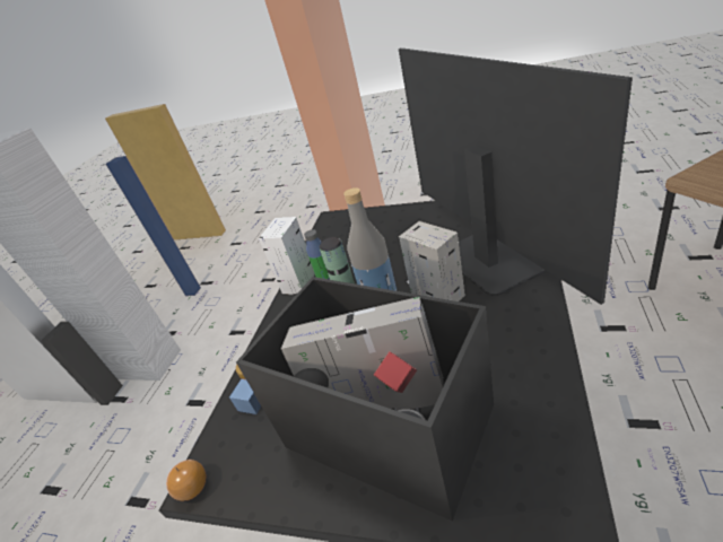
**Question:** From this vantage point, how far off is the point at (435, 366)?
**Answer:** 63 centimetres.

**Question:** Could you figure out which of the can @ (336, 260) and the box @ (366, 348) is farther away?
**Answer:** The can.

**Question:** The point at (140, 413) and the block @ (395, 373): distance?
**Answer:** 161 centimetres.

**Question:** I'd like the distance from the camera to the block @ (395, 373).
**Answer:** 58 centimetres.

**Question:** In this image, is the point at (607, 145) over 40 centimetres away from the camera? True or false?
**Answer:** True.

